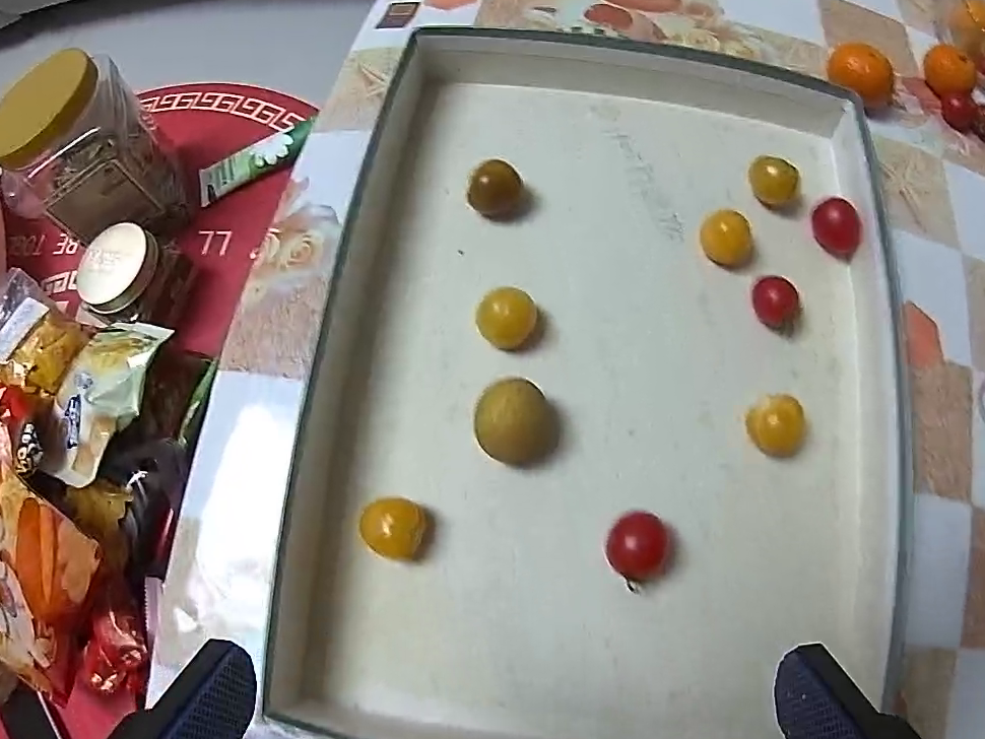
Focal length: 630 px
Is the red cherry tomato at 638,543 too wide to fit in a gripper that opens to 50 millimeters? Yes or no? No.
For moving the yellow fruit at 508,319 to the red cherry tomato at 638,543, state the direction in the image: up or down. down
With the gripper camera view in mind, would the yellow fruit at 508,319 be narrower than 10 millimeters? Yes or no? No.
To reach the tray at 508,653, which vertical direction in the picture must the yellow fruit at 508,319 travel? down
